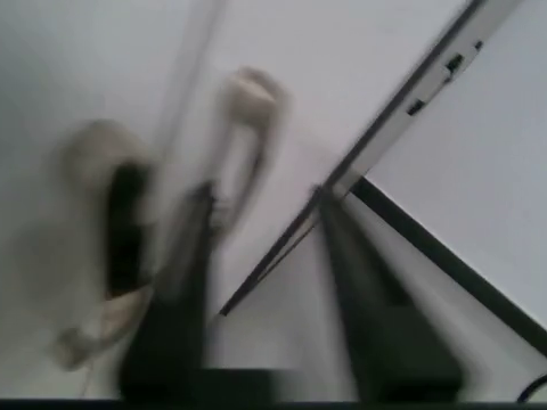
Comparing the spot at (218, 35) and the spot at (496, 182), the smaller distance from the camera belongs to the spot at (218, 35).
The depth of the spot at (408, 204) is 111.7 cm.
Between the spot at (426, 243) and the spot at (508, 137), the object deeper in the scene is the spot at (426, 243).
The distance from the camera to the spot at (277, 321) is 90.7 cm.
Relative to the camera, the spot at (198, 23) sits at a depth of 12.8 cm.
